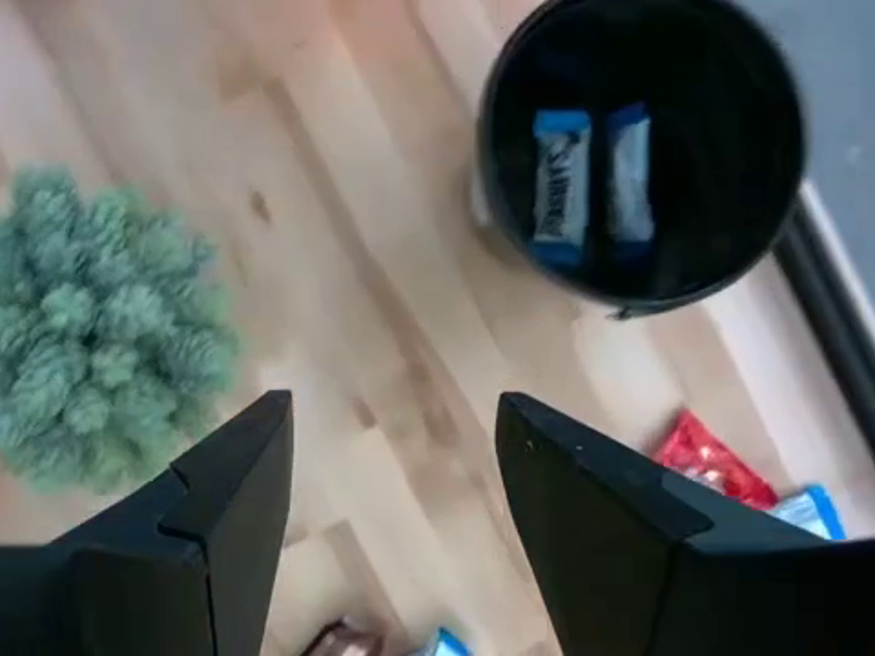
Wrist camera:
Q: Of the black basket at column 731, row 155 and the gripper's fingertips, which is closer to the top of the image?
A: the black basket at column 731, row 155
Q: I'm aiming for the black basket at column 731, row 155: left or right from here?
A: right
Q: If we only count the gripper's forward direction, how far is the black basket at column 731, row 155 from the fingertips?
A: about 21.4 centimetres
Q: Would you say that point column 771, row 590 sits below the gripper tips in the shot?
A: yes
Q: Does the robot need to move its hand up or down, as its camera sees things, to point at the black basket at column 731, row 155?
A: up
